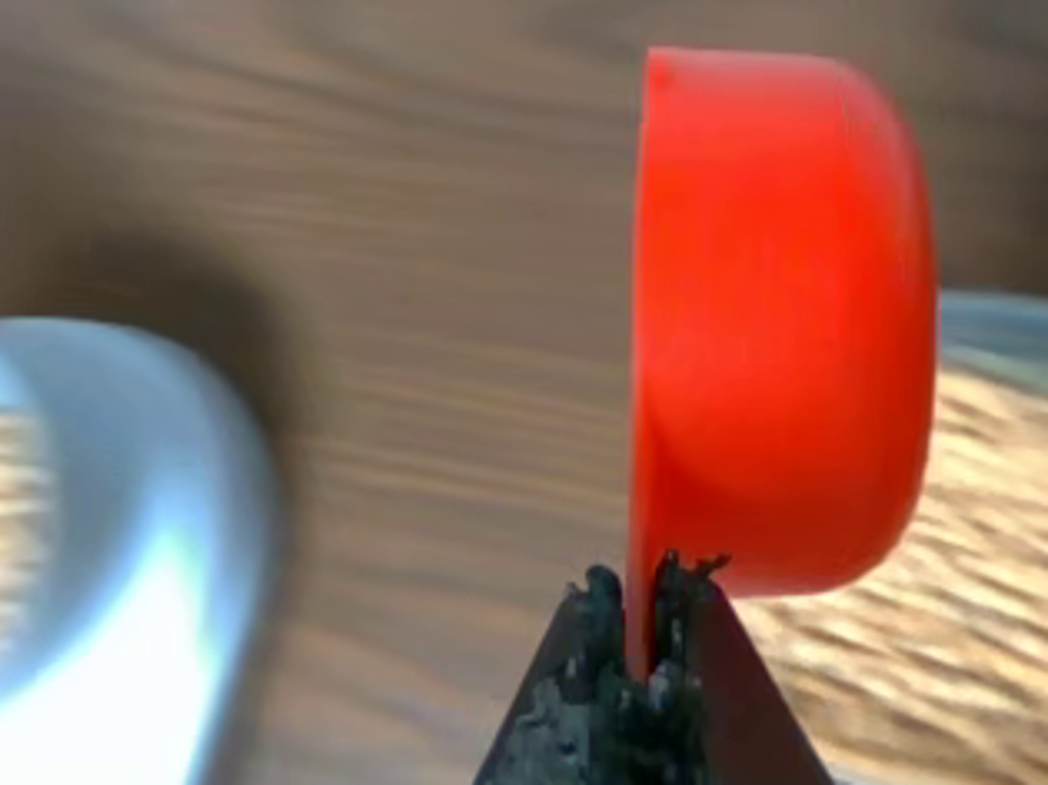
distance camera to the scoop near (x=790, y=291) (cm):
9.4
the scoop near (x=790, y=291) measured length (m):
0.052
